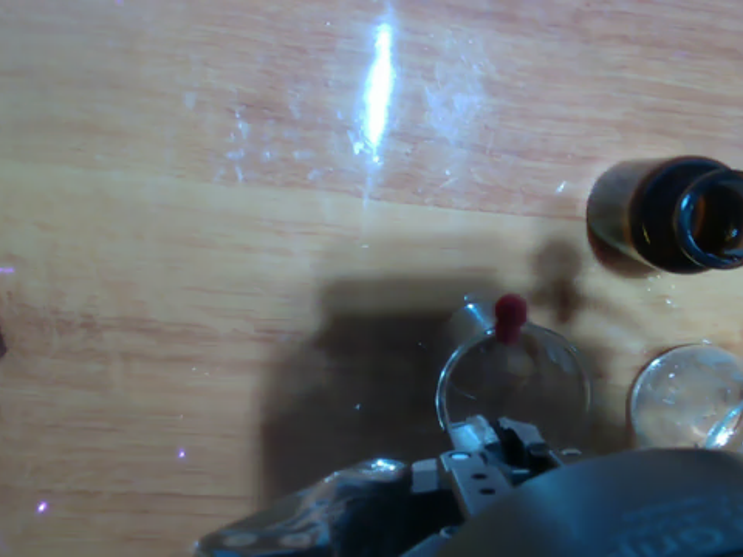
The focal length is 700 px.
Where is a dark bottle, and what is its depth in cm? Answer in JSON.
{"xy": [684, 211], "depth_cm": 29.6}
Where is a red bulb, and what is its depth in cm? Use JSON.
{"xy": [511, 308], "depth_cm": 40.4}
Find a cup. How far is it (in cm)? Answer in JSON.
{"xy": [711, 403], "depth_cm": 41.1}
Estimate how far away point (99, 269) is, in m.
0.40
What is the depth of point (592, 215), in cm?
38.9
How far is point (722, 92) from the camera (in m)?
0.39
